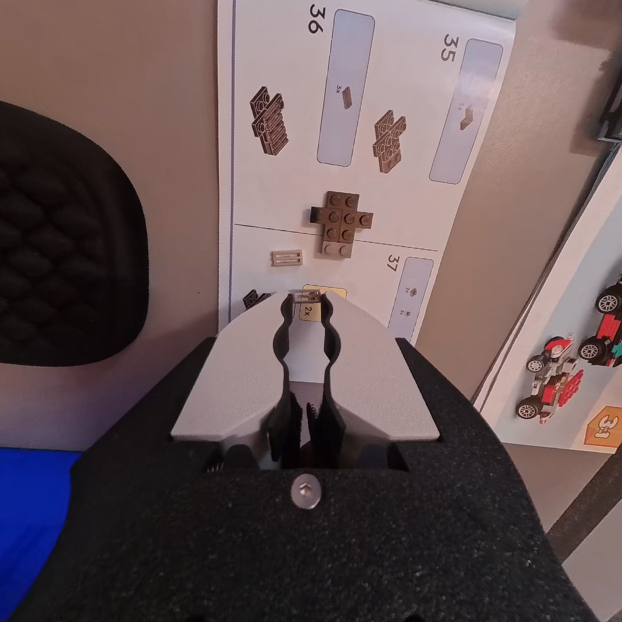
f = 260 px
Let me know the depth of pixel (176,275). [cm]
14.7
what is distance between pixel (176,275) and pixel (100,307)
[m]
0.039
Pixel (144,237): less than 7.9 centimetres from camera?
no
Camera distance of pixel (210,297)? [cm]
15.3
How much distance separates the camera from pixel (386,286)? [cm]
15.6
